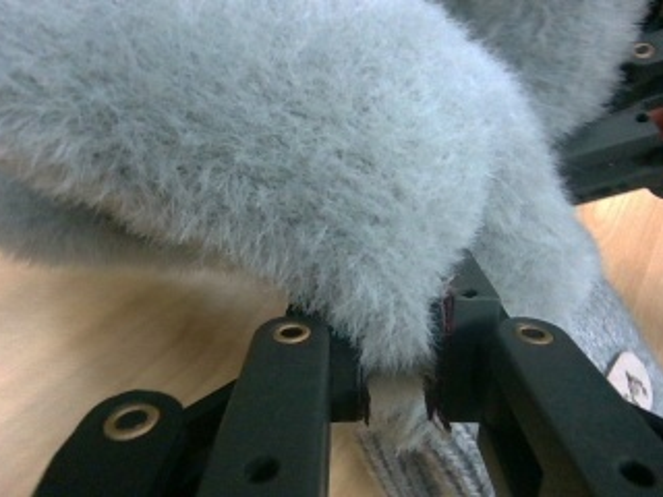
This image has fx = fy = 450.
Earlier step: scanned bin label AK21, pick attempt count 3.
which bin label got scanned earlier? AK21
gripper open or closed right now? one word Closed
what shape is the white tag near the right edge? Round, like a disc
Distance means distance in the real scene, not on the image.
How much is the distance from the point at column 210, row 384 to the point at column 357, row 431? Around 62 millimeters.
Is the point at column 556, row 338 in front of the point at column 112, row 379, as seen from the camera? yes
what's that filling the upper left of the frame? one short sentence It's something soft covered in fluffy grey fur, like part of a plush item.
I want to know how far the point at column 347, row 270 is from the camera. Close to 82 millimeters.
